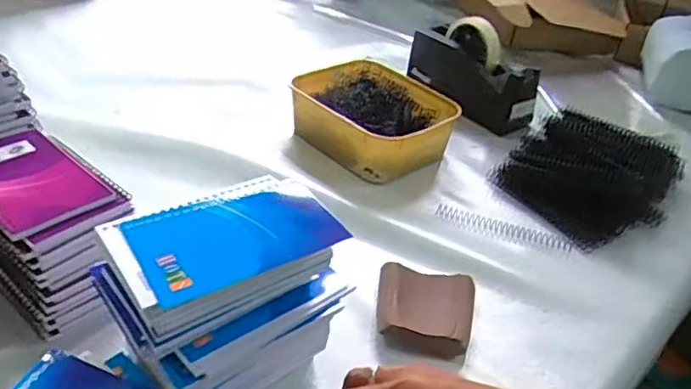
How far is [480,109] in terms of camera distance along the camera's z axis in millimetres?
855

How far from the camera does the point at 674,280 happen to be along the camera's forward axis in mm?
668

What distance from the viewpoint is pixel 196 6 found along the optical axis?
1.23 m

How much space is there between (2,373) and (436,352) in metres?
0.35

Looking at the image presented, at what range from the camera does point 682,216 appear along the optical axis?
2.447 feet

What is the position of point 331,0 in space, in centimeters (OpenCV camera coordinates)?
(-3.2, -44.7, 133.8)

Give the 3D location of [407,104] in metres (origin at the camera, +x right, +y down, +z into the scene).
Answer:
(0.082, -0.118, 0.761)

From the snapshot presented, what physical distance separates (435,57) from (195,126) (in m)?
0.38

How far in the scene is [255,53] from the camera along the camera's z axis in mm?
1260

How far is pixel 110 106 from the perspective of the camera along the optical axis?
776 mm

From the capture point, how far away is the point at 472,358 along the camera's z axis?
0.50 metres

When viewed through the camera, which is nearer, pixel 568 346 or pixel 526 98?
pixel 568 346

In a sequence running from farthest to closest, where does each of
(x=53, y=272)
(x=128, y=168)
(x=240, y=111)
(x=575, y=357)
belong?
(x=240, y=111) → (x=128, y=168) → (x=575, y=357) → (x=53, y=272)

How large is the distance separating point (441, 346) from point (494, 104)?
46.0 cm

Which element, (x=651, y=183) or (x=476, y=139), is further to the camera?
(x=476, y=139)

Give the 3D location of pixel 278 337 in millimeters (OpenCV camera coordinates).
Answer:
(-46, 99, 402)

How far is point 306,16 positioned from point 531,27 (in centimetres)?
45.4

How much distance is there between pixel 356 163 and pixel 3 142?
371mm

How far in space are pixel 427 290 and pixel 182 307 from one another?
0.842 ft

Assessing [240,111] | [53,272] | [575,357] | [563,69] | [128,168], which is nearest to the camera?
[53,272]

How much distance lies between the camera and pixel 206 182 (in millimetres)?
659

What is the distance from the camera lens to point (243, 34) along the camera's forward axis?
1.26 m

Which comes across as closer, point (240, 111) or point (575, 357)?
point (575, 357)
